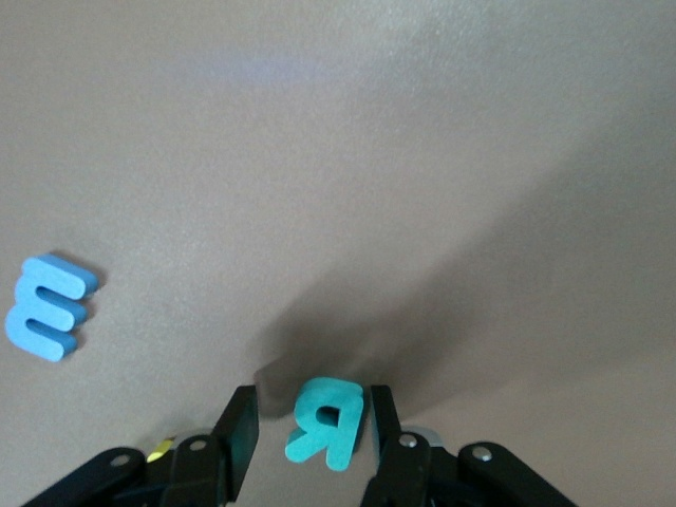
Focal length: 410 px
The range from the camera to the spot at column 583, row 174 is fourteen centimetres.
The range from the camera to the spot at column 426, row 61 is fourteen centimetres.
The range from the camera to the spot at column 121, row 471 is ten centimetres.
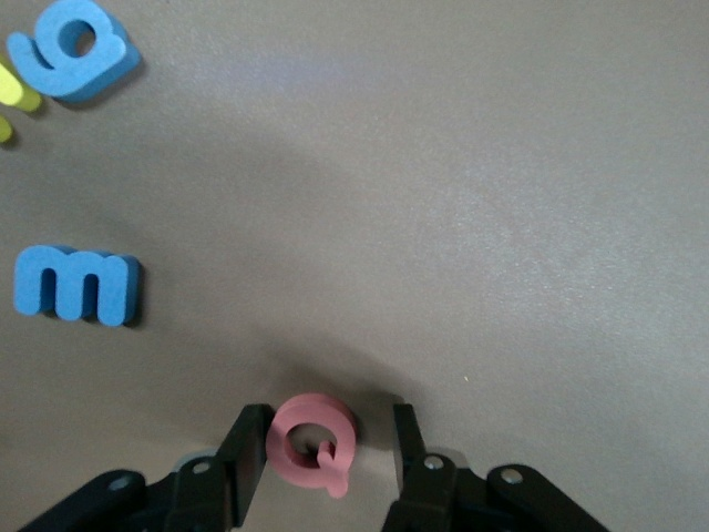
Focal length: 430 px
The range from the camera to the spot at column 563, row 463 is sixteen centimetres.
The range from the camera to the spot at column 449, row 380 is sixteen centimetres.
The range from the camera to the spot at column 301, row 45 is fourteen centimetres.
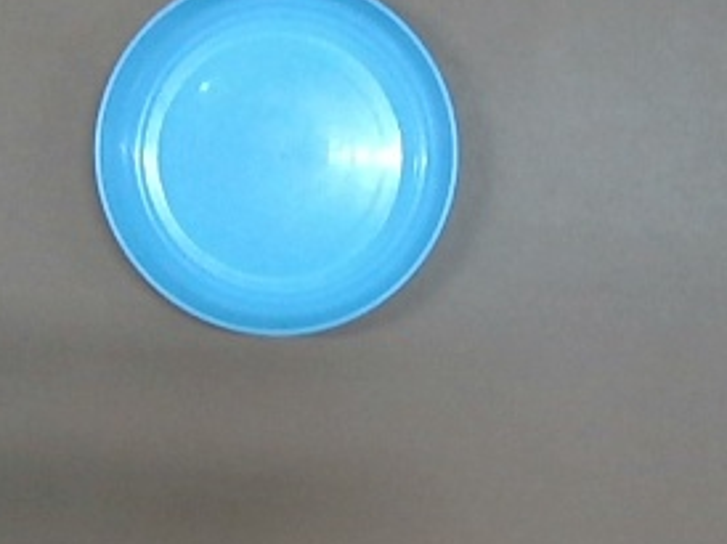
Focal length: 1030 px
The range from the camera to the spot at column 505, row 532 is fifty-nine centimetres.
The range from the camera to the spot at column 264, row 181 is fifty-eight centimetres.
The range from the camera to the spot at column 561, row 540 is fifty-nine centimetres.
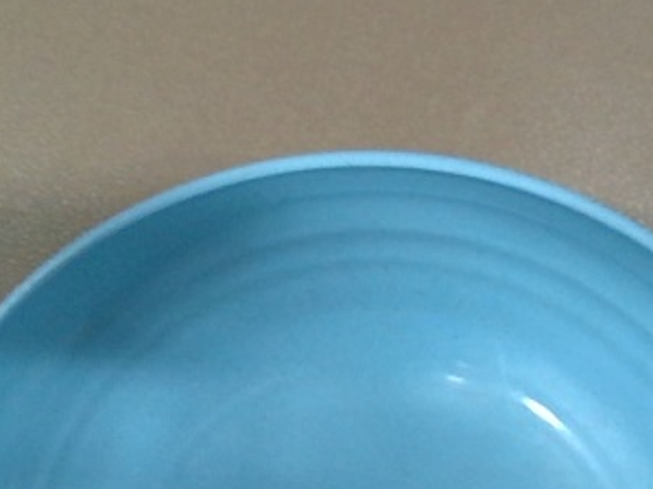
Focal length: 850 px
The range from the camera to the spot at column 90, row 94 is twenty centimetres.
The range from the camera to the spot at column 105, row 125 is twenty centimetres.
The range from the camera to the spot at column 167, row 483 is eighteen centimetres.
